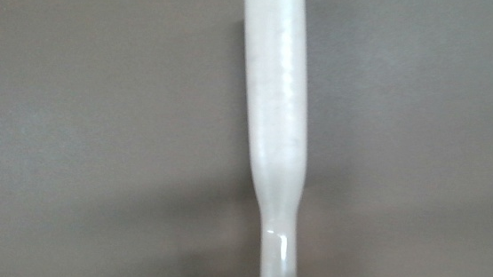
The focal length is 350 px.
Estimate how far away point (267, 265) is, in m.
0.219
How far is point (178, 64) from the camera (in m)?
0.261
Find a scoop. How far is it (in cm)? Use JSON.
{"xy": [275, 13], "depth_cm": 19.7}
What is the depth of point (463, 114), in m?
0.262
